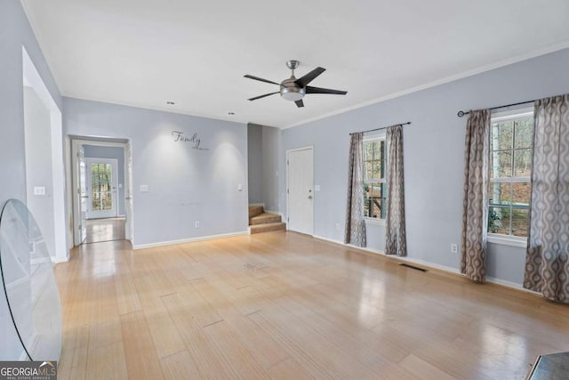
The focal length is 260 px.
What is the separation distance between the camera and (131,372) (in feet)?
5.80

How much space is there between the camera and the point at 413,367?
1.82 meters

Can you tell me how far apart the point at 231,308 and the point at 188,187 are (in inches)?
134

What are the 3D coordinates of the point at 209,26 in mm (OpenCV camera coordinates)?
(-694, -1510, 2395)

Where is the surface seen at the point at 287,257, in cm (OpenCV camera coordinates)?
(5, 115, 442)

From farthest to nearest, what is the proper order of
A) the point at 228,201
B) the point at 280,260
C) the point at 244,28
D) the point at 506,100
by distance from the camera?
the point at 228,201, the point at 280,260, the point at 506,100, the point at 244,28

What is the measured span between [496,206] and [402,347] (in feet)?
8.02

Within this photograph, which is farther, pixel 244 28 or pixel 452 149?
pixel 452 149

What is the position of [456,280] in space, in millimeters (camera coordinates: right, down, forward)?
(2233, 1177, 3367)

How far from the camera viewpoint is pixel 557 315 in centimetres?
248

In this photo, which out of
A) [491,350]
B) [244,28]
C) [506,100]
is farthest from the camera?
[506,100]

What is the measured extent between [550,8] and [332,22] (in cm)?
179

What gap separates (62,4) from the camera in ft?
6.91

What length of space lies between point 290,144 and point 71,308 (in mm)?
5171

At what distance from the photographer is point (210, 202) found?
227 inches

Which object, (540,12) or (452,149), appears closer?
(540,12)

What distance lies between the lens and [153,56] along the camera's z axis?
297 centimetres

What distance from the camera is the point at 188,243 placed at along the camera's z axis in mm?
5375

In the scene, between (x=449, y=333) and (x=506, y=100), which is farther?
(x=506, y=100)

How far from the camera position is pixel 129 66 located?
322 cm

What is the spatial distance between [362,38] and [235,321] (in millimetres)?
3013

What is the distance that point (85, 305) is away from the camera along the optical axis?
8.91ft

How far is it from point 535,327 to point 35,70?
17.2ft
